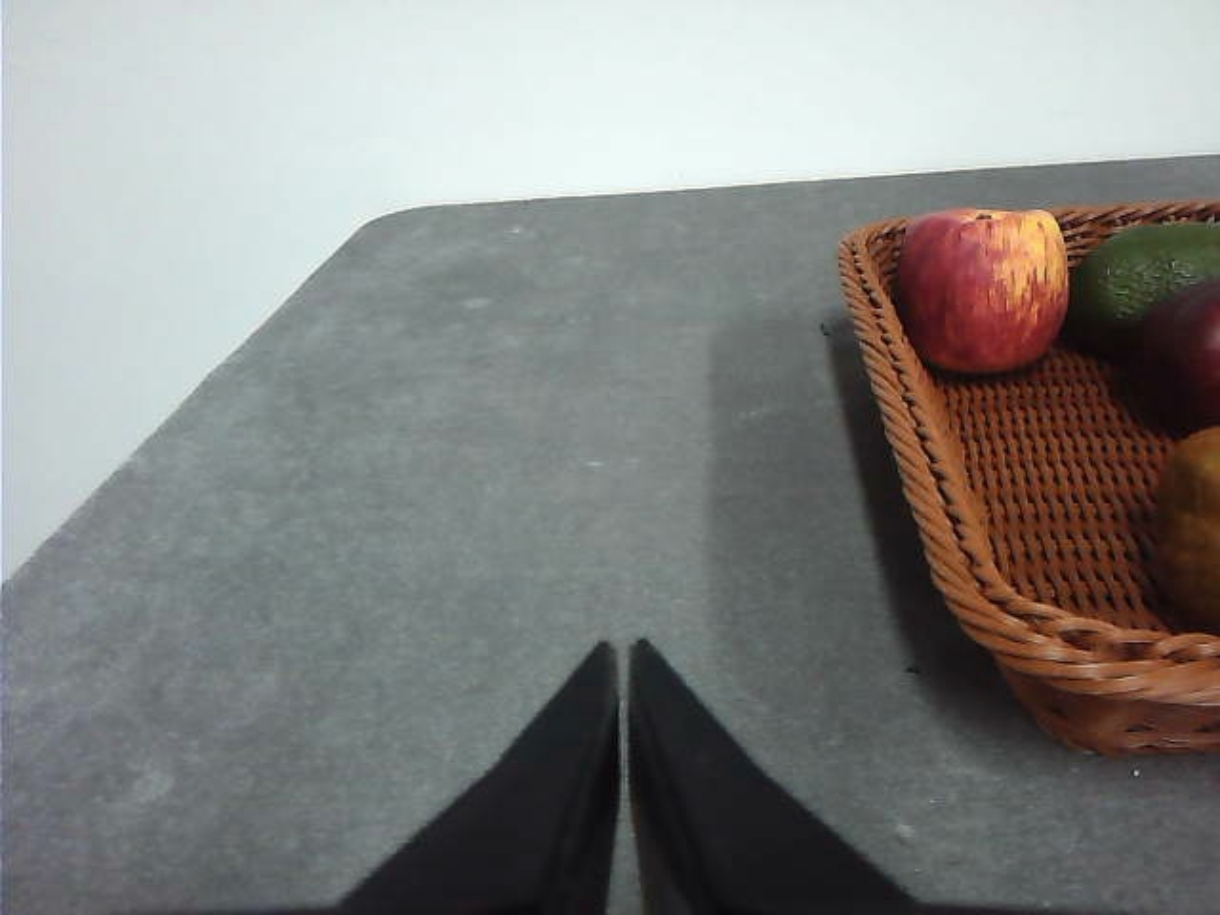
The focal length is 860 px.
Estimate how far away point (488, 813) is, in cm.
8.0
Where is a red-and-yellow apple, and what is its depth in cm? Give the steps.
Pixel: (980, 271)
Endpoints: (982, 210), (982, 370)
Apparent size = 370 - 210 = 160 px
Physical size ~ 6.6 cm
Depth = focal length * physical size / apparent size = 860 * 6.6 / 160 = 35.5 cm
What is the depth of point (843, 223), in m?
0.614
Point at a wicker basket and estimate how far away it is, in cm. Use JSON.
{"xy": [1032, 467], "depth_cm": 33.0}
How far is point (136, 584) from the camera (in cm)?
33.7
